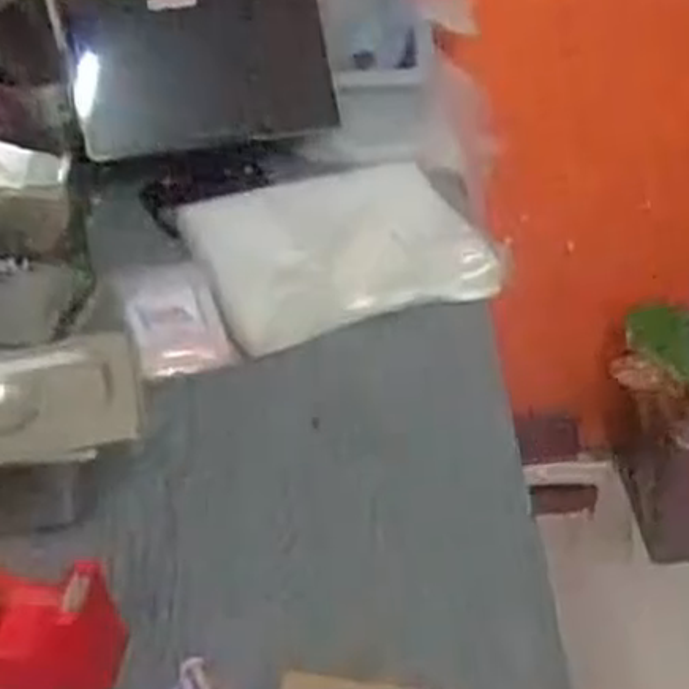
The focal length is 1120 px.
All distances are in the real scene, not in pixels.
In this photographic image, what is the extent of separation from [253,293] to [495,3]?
0.593 meters

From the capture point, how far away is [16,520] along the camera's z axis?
32.79 inches

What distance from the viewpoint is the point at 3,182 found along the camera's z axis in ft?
3.503

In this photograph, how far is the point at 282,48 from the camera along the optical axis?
1.186 metres

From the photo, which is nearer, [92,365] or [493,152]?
[92,365]

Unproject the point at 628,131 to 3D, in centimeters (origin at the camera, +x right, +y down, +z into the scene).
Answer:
(42.6, -31.9, 164.4)

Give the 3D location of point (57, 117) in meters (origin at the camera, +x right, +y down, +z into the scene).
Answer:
(-0.279, -0.225, 1.177)

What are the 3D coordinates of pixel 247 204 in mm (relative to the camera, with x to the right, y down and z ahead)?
(-88, -131, 1085)

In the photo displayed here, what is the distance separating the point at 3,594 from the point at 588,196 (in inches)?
45.52

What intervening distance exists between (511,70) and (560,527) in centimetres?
73.3

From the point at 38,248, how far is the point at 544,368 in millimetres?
898

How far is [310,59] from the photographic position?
47.13 inches

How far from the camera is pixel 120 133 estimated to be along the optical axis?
4.074ft

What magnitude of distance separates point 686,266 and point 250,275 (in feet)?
3.309

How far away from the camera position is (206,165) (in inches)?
45.12

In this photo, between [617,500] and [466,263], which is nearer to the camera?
[466,263]

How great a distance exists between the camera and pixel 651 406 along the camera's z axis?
1.577m

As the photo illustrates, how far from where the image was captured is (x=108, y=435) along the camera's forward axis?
773 mm

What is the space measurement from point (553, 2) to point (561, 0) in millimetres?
13

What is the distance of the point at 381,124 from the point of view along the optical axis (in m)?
1.254

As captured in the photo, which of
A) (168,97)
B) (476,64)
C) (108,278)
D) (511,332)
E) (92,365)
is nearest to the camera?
(92,365)

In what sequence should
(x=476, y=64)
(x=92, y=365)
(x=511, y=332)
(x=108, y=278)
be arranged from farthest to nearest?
(x=511, y=332), (x=476, y=64), (x=108, y=278), (x=92, y=365)

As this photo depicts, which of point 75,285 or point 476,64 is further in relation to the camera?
point 476,64
